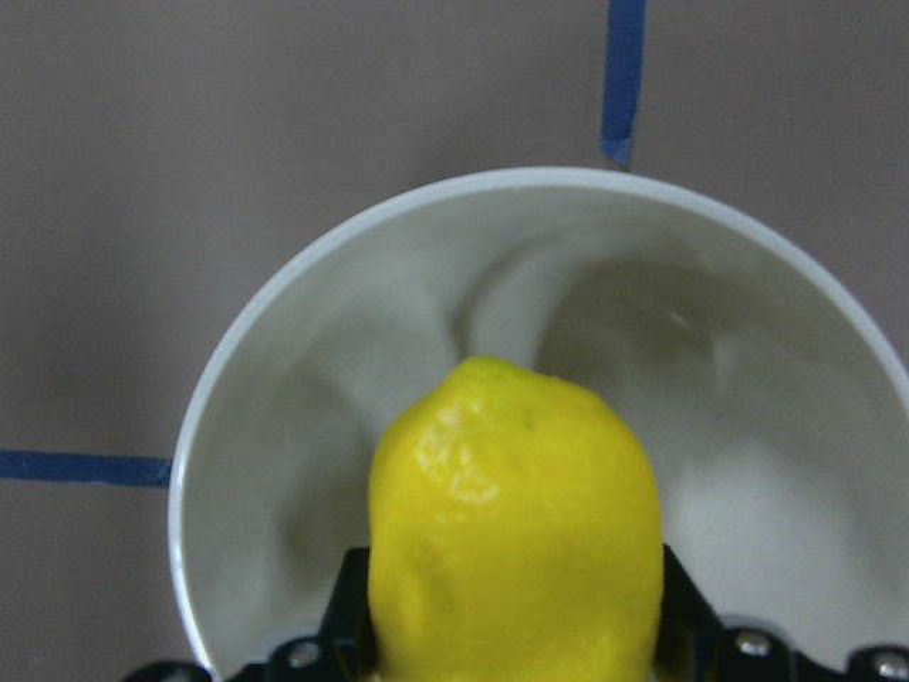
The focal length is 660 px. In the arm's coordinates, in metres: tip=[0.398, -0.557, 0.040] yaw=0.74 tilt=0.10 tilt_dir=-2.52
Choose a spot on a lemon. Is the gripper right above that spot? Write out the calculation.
Lemon: pixel (516, 560)
Spot straight below the gripper: (510, 512)
Error right in the image ≈ 0.003 m
Error up in the image ≈ 0.024 m (measured in the arm's xy plane; from this camera angle, the point appears below the landing spot)
Image right, in the arm's axes = (cos(yaw), sin(yaw)) = (cos(0.74), sin(0.74)) = (0.738, 0.674)
Image up, in the arm's axes = (-sin(yaw), cos(yaw)) = (-0.674, 0.738)
Move = error right × image right + error up × image up = 0.003 × (0.738, 0.674) + 0.024 × (-0.674, 0.738) = (-0.014, 0.020) m
Goal = tip + move = (0.398, -0.557) + (-0.014, 0.020) = (0.384, -0.537) m
Length of the move = √((-0.014)² + 0.020²) = 0.024 m
Lined up (within 0.02 m)? 0.024 ≥ 0.02, so no
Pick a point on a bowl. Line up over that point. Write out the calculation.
Bowl: pixel (632, 287)
Spot straight below the gripper: (510, 512)
Error right in the image ≈ 0.034 m
Error up in the image ≈ 0.069 m
Image right, in the arm's axes = (cos(yaw), sin(yaw)) = (cos(0.74), sin(0.74)) = (0.738, 0.674)
Image up, in the arm's axes = (-sin(yaw), cos(yaw)) = (-0.674, 0.738)
Move = error right × image right + error up × image up = 0.034 × (0.738, 0.674) + 0.069 × (-0.674, 0.738) = (-0.021, 0.074) m
Goal = tip + move = (0.398, -0.557) + (-0.021, 0.074) = (0.377, -0.483) m
Length of the move = √((-0.021)² + 0.074²) = 0.077 m
Already lined up (within 0.02 m)? 0.077 ≥ 0.02, so no
